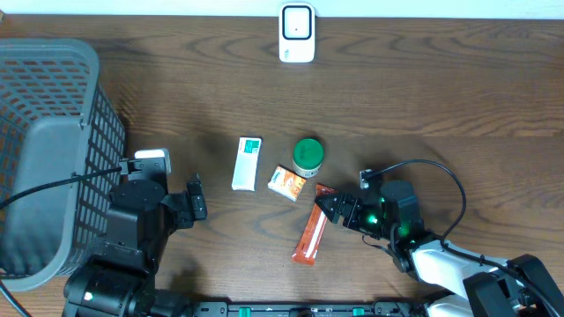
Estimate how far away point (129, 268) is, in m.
0.486
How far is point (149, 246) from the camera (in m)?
0.492
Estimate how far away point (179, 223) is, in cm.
61.1
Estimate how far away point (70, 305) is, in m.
0.440
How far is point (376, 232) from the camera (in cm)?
78.0
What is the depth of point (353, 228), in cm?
80.3
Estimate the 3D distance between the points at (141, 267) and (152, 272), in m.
0.014
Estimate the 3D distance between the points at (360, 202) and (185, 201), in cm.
36.8
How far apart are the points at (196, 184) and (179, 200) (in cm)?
3.6
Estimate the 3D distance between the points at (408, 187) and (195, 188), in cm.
37.5
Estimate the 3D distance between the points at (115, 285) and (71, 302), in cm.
4.8
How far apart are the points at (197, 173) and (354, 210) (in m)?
0.319
